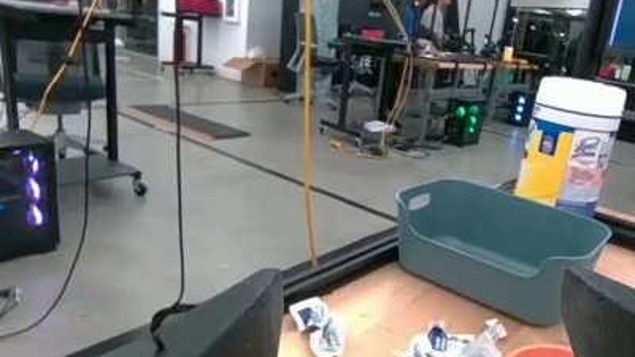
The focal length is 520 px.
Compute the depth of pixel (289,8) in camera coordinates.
about 538.4 centimeters
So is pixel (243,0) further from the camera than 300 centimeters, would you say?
yes
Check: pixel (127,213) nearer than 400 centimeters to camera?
yes
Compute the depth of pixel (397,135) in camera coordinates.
about 445.3 centimeters
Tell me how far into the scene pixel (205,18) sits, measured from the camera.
about 567.8 centimeters
